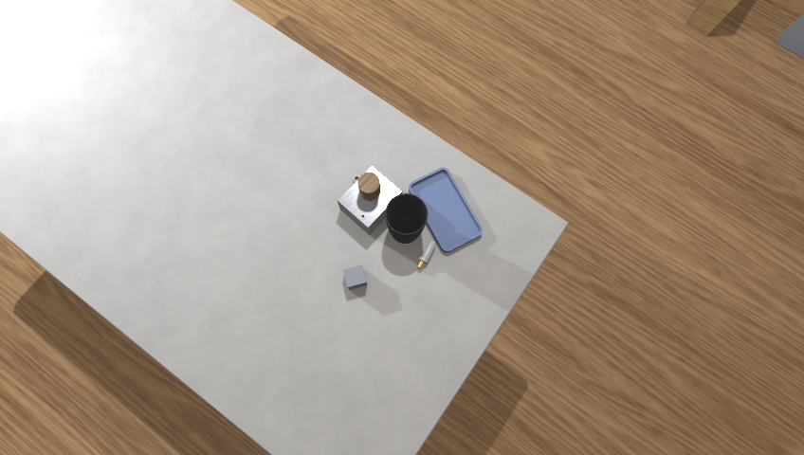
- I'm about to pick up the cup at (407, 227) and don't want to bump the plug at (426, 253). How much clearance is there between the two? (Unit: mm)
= 19
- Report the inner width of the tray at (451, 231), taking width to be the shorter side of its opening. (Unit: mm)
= 72
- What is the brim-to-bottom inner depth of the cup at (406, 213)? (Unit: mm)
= 90
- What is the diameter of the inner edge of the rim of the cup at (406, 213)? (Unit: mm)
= 65
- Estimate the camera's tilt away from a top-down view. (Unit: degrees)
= 15
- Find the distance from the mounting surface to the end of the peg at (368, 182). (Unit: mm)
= 41
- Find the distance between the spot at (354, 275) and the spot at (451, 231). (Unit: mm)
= 189
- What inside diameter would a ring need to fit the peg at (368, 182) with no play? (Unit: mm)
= 36
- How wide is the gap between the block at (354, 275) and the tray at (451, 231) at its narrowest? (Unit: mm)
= 136
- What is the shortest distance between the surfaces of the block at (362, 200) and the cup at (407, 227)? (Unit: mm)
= 6
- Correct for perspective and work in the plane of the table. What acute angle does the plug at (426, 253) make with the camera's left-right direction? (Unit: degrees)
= 62
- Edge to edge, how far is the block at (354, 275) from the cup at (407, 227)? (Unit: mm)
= 71
